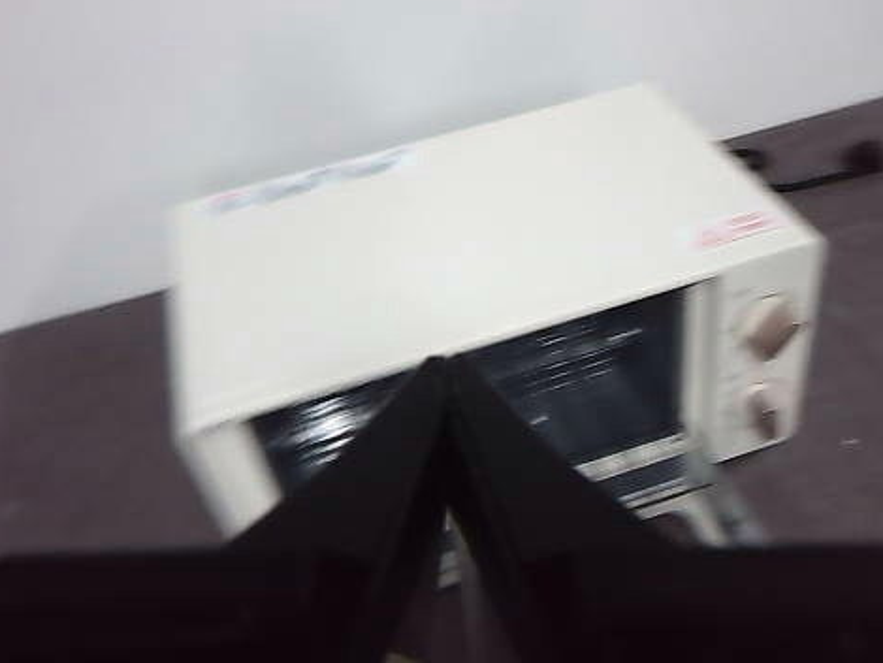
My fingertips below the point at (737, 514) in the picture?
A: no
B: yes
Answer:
A
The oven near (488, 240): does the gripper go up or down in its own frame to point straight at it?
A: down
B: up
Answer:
A
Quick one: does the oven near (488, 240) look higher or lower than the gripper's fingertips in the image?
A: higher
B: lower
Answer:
A
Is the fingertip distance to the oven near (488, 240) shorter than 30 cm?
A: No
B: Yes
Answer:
A
